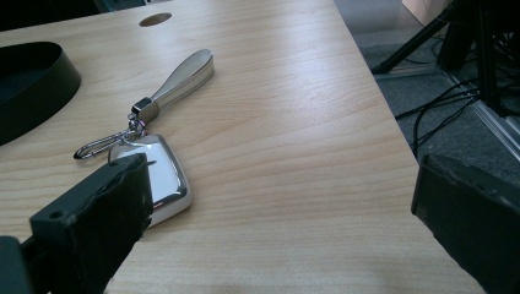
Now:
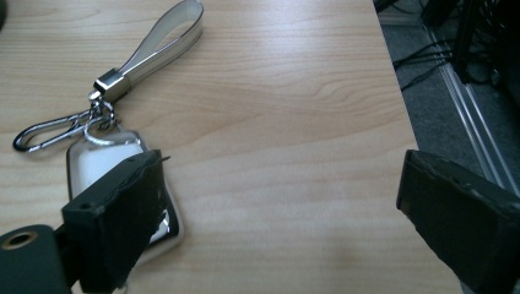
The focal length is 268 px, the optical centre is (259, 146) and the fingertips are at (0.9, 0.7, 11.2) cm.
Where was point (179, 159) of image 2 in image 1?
[192, 154]
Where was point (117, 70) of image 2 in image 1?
[148, 98]
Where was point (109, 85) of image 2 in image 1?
[142, 108]
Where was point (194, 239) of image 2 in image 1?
[203, 206]
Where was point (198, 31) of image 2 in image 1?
[209, 70]
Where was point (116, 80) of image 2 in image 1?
[147, 105]
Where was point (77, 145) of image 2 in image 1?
[117, 147]
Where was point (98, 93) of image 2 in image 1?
[134, 115]
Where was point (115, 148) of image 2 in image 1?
[144, 146]
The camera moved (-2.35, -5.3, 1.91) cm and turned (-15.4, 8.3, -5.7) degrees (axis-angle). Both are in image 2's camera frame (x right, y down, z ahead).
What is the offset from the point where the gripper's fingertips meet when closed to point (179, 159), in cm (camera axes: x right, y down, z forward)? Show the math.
In image 1: (192, 154)
Lens distortion: small
With the camera's turn undone = (192, 154) rotated by (15.4, -8.3, 5.7) degrees = (149, 70)
Parallax in y = 70 - 159 = -89 px
Pixels from centre = 70 - 146 = -76 px
Depth = (focal length * move down - pixels from centre * move ahead) / parallax = (268 * (-5.3) - (-76) * 1.91) / (-89) = (-1420.4 - (-145.16)) / (-89) = -1275.24 / (-89) = 14.3 cm
Right of the camera = (x - centre x) * depth / focal length = (179 - 259) * 14.3 / 268 = -4.3 cm
Down from the camera = (y - centre y) * depth / focal length = (159 - 146) * 14.3 / 268 = 0.7 cm
From the fingertips = (right, down, depth) - fingertips = (-4.3, 0.7, 14.3) - (0.9, 0.7, 11.2) = (-5.2, 0.0, 3.1) cm
Would closing now pinch that exact spot? no
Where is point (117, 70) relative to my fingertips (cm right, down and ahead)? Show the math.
In image 1: (148, 98)
Lens distortion: small
With the camera's turn undone = (148, 98) rotated by (15.4, -8.3, 5.7) degrees = (95, -5)
Parallax in y = -5 - 70 = -75 px
Pixels from centre = -5 - 146 = -151 px
Depth = (focal length * move down - pixels from centre * move ahead) / parallax = (268 * (-5.3) - (-151) * 1.91) / (-75) = (-1420.4 - (-288.41)) / (-75) = -1131.99 / (-75) = 15.1 cm
Right of the camera ≈ -8.1 cm
Down from the camera ≈ -4.4 cm
From the fingertips = (right, down, depth) - fingertips = (-8.1, -4.4, 15.1) - (0.9, 0.7, 11.2) = (-9.0, -5.1, 3.9) cm
Would closing now pinch that exact spot? no
